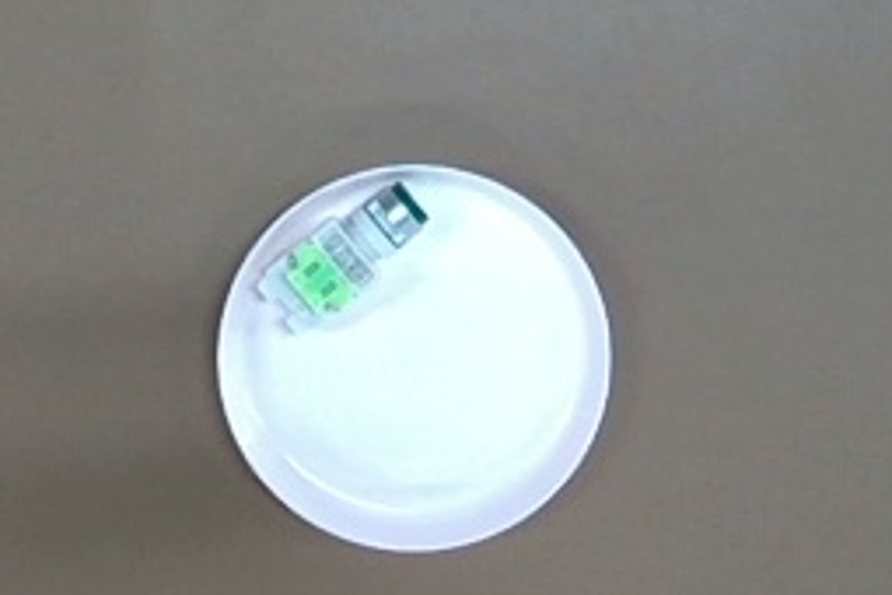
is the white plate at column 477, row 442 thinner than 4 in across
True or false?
False.
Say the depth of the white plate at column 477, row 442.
0.652 m.
